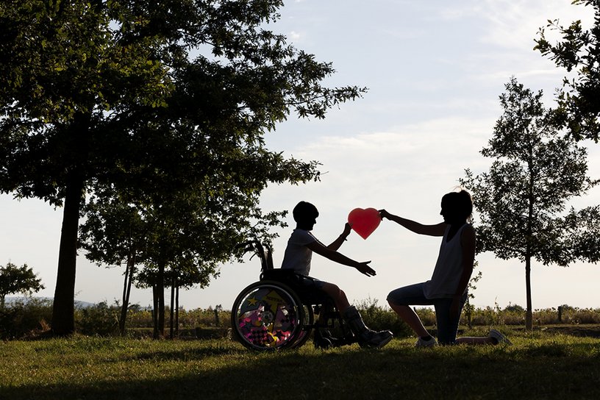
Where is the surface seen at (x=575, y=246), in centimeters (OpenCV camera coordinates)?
(1023, 174, 2591)

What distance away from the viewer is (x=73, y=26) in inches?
569

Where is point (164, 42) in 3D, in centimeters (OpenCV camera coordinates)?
(-409, -475, 2100)

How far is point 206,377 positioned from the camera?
787 cm

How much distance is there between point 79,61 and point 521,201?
1763 cm

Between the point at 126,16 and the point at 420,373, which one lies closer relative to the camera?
the point at 420,373

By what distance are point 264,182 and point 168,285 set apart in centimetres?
1130

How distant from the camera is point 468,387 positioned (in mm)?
6703

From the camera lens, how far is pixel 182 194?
70.9ft

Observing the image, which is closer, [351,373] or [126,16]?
[351,373]

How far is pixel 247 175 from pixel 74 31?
7.97 meters

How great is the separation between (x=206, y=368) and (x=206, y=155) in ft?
42.3

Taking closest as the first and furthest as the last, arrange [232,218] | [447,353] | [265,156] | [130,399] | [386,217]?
[130,399] → [447,353] → [386,217] → [265,156] → [232,218]

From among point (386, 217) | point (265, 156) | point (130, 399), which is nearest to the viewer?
point (130, 399)

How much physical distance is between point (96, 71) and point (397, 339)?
9.18 metres

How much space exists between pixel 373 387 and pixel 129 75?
11.5m

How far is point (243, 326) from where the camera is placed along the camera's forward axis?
1012 cm

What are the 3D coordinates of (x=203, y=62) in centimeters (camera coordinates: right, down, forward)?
(-295, -420, 2123)

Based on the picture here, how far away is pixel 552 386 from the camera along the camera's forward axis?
22.2 feet

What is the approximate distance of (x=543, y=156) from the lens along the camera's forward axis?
27.0m

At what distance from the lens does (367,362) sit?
802 centimetres

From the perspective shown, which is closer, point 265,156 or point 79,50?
point 79,50

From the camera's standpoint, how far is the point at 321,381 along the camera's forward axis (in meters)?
7.12
